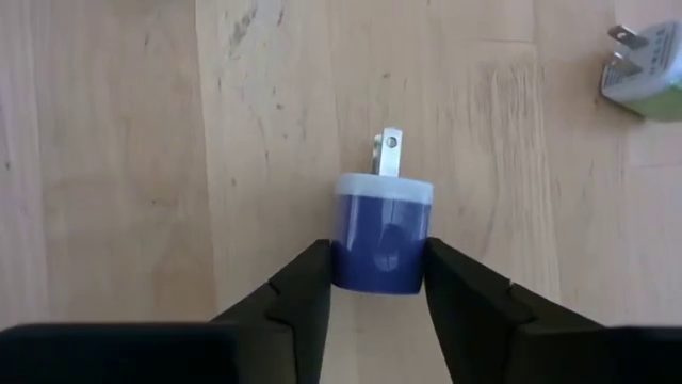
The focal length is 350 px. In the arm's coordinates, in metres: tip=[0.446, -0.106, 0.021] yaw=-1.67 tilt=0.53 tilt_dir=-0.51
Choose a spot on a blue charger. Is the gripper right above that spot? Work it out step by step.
Blue charger: at (384, 237)
Spot straight below the gripper: (375, 252)
Offset right in the image ≈ -0.002 m
Offset up in the image ≈ 0.005 m
Image right, in the arm's axes = (cos(yaw), sin(yaw)) = (cos(-1.67), sin(-1.67)) = (-0.099, -0.995)
Image up, in the arm's axes = (-sin(yaw), cos(yaw)) = (0.995, -0.099)
Move = offset right × image right + offset up × image up = -0.002 × (-0.099, -0.995) + 0.005 × (0.995, -0.099) = (0.005, 0.001) m
New position = tip + move = (0.446, -0.106) + (0.005, 0.001) = (0.451, -0.105) m
Length of the move = √(0.005² + 0.001²) = 0.005 m
Lined up (within 0.02 m)? 0.005 < 0.02, so yes
